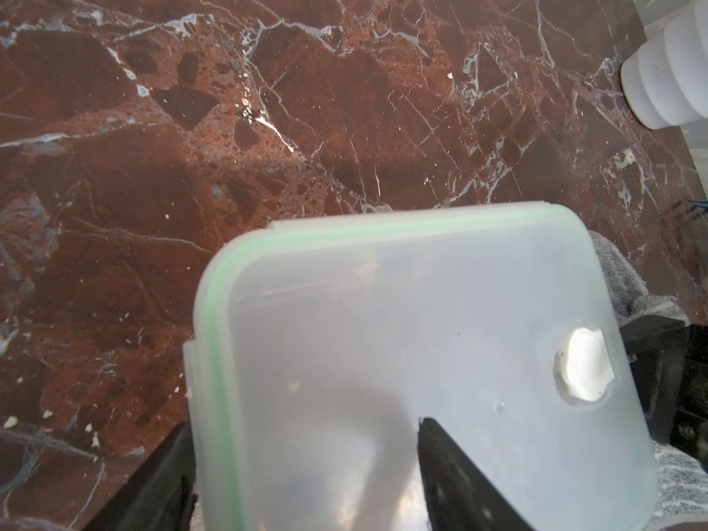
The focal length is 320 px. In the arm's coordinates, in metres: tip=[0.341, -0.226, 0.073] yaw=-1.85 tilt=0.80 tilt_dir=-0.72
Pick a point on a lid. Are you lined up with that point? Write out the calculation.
Lid: pixel (369, 323)
Spot straight below the gripper: (254, 399)
Gap right in the picture ≈ 0.018 m
Gap up in the picture ≈ 0.031 m
Picture right, in the arm's axes = (cos(yaw), sin(yaw)) = (cos(-1.85), sin(-1.85)) = (-0.276, -0.961)
Picture up, in the arm's axes = (-sin(yaw), cos(yaw)) = (0.961, -0.276)
Move = gap right × picture right + gap up × picture up = 0.018 × (-0.276, -0.961) + 0.031 × (0.961, -0.276) = (0.025, -0.026) m
Goal = tip + move = (0.341, -0.226) + (0.025, -0.026) = (0.366, -0.252) m
Length of the move = √(0.025² + (-0.026)²) = 0.036 m
Lined up (within 0.02 m)? 0.036 ≥ 0.02, so no
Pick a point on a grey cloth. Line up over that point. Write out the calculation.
Grey cloth: pixel (680, 484)
Spot straight below the gripper: (254, 399)
Gap right in the picture ≈ 0.364 m
Gap up in the picture ≈ -0.087 m
Picture right, in the arm's axes = (cos(yaw), sin(yaw)) = (cos(-1.85), sin(-1.85)) = (-0.276, -0.961)
Picture up, in the arm's axes = (-sin(yaw), cos(yaw)) = (0.961, -0.276)
Move = gap right × picture right + gap up × picture up = 0.364 × (-0.276, -0.961) + (-0.087) × (0.961, -0.276) = (-0.184, -0.326) m
Goal = tip + move = (0.341, -0.226) + (-0.184, -0.326) = (0.157, -0.552) m
Length of the move = √((-0.184)² + (-0.326)²) = 0.374 m
Already lined up (within 0.02 m)? 0.374 ≥ 0.02, so no
